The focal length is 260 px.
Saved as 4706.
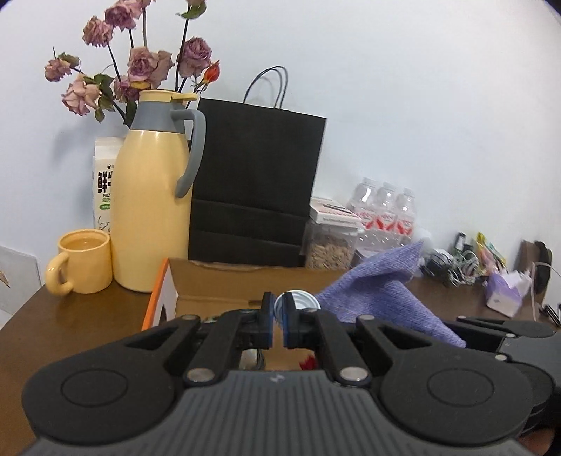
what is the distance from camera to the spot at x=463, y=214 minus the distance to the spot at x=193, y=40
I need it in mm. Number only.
379
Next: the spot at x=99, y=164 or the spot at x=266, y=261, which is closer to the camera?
spot at x=99, y=164
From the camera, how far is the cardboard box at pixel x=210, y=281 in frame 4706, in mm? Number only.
390
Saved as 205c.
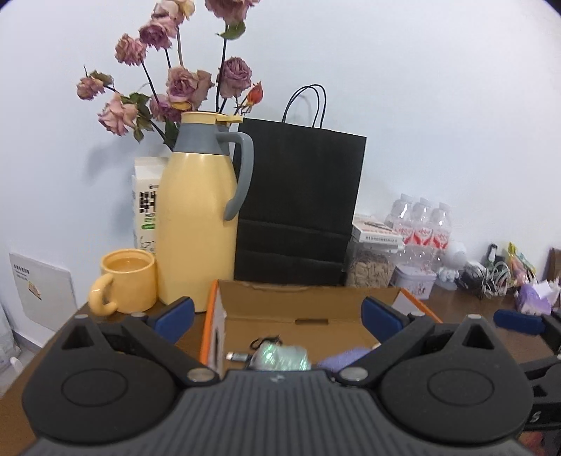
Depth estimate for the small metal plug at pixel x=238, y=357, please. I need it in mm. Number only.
315
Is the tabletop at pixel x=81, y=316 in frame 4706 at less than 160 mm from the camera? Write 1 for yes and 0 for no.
0
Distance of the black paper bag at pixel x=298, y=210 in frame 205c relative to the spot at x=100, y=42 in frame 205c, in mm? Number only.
770
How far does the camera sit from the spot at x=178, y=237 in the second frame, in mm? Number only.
371
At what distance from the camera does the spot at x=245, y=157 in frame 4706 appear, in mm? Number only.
490
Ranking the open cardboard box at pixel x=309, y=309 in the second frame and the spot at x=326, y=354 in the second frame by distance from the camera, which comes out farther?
open cardboard box at pixel x=309, y=309 in the second frame
